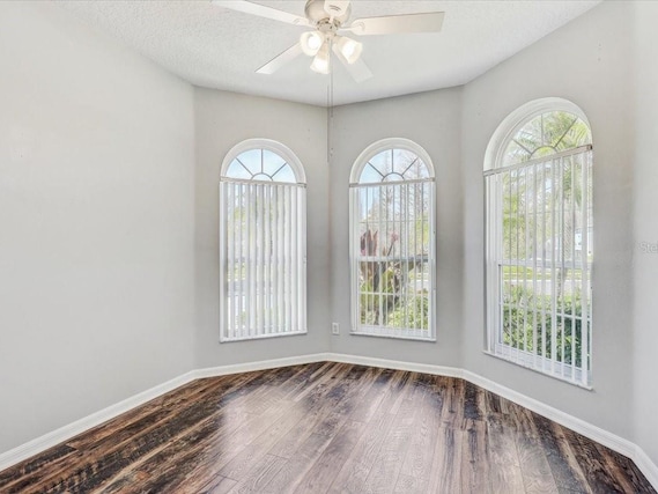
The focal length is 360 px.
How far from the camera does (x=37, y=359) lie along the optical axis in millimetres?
2232

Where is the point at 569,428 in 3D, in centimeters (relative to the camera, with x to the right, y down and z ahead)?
(168, 127, 249)

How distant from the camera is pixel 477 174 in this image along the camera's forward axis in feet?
10.9

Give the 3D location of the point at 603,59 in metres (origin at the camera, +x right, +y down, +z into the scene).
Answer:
(1.79, -1.22, 2.33)

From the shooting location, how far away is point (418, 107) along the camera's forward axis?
365 centimetres

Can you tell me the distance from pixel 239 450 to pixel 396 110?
3348 mm

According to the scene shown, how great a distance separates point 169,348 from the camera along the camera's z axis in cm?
322

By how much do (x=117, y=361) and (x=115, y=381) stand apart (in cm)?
15

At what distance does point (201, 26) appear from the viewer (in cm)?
250

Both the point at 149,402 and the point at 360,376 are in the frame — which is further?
the point at 360,376

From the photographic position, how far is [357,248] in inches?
155

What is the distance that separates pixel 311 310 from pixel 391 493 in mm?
2254

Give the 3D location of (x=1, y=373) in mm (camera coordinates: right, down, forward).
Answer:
(-1891, 728, 2054)

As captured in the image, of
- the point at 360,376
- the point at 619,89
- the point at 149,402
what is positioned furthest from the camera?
the point at 360,376

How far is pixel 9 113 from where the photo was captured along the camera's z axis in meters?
2.09

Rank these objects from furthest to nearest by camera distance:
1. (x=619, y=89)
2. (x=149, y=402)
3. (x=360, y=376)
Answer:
(x=360, y=376) → (x=149, y=402) → (x=619, y=89)

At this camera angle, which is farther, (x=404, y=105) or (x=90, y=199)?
(x=404, y=105)

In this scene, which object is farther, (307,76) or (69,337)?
(307,76)

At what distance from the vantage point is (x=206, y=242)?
3522 mm

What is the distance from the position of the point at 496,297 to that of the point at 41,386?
346 cm

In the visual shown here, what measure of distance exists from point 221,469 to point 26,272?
65.9 inches

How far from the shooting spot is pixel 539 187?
2772mm

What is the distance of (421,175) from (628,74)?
178 cm
